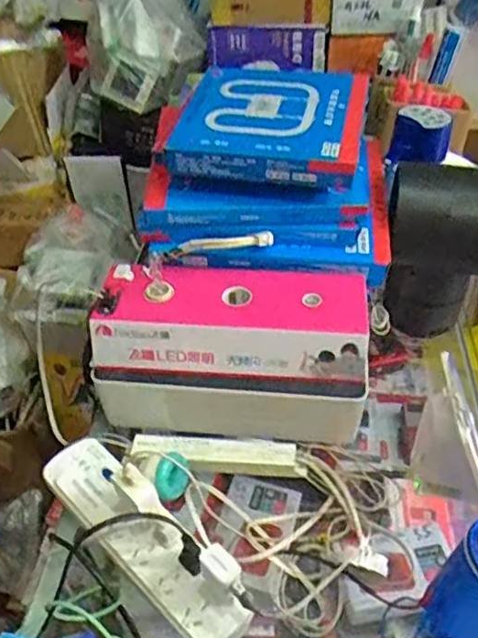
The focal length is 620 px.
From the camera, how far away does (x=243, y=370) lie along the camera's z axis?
2.224ft

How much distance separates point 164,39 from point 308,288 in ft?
2.286

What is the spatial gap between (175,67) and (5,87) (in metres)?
0.324

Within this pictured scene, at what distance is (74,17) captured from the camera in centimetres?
132.3

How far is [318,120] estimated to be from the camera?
27.66 inches

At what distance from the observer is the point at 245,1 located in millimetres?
1142

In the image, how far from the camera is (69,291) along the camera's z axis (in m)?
1.085

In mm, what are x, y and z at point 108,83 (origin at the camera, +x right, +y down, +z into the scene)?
(-240, -433, 1164)

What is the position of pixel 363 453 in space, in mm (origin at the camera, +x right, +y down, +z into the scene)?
(196, 212, 969)

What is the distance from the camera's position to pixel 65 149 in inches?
49.50

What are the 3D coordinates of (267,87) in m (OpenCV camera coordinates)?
(0.035, -0.280, 0.760)

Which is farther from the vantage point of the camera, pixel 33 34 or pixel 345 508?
pixel 33 34

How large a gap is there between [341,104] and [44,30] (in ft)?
2.594

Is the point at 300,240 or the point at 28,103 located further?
the point at 28,103

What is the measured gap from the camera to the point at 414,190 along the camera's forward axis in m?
0.764

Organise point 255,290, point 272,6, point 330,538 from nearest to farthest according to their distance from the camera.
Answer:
point 330,538, point 255,290, point 272,6

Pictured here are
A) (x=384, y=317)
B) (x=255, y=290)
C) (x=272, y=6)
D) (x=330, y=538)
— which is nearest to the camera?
(x=330, y=538)

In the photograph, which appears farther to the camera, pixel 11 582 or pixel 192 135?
pixel 11 582

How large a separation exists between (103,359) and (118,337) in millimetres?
32

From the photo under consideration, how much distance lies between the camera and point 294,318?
679 millimetres

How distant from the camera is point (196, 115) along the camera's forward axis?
2.285ft

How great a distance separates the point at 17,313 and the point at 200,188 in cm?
55.0

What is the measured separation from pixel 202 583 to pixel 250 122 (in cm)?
48.7
